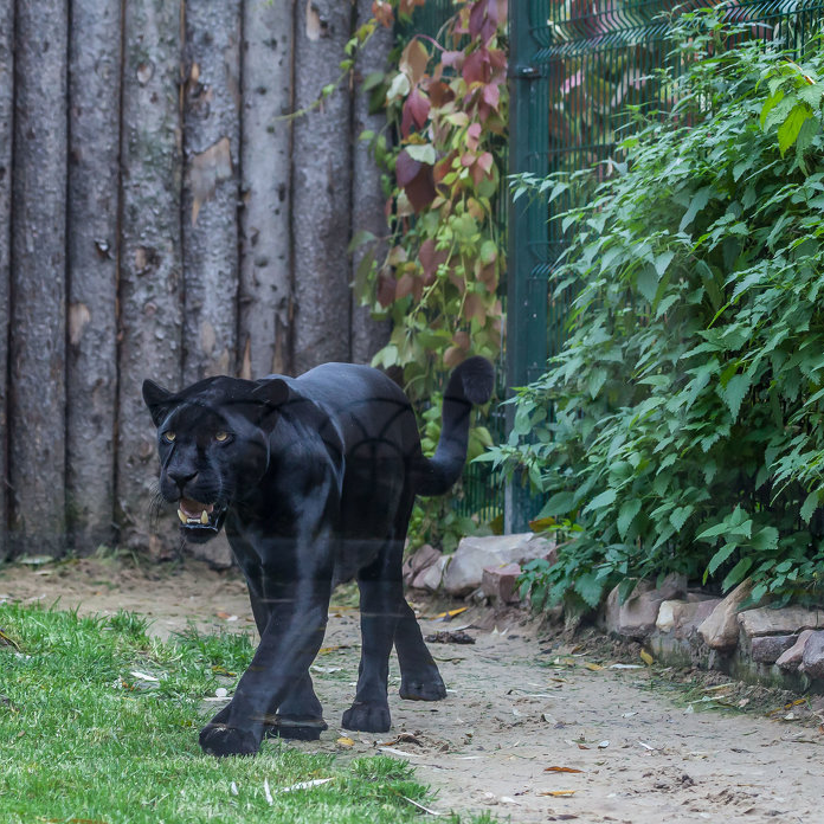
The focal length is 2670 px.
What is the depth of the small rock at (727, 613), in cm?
1061.7
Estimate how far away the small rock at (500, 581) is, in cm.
1357.0
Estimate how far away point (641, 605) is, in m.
11.83
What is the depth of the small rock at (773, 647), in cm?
1010.2
